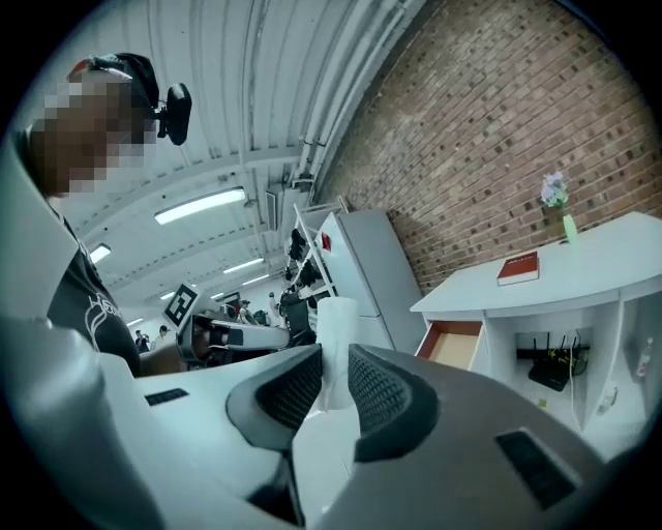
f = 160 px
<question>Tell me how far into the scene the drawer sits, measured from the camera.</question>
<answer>approximately 0.67 metres</answer>
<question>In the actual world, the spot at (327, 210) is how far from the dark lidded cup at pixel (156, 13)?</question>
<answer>I can't answer that: there isn't a dark lidded cup in the photo.</answer>
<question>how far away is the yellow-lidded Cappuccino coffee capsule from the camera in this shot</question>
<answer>This image doesn't seem to have a yellow-lidded Cappuccino coffee capsule in it.</answer>
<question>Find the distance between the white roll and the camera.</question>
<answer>approximately 0.10 metres</answer>
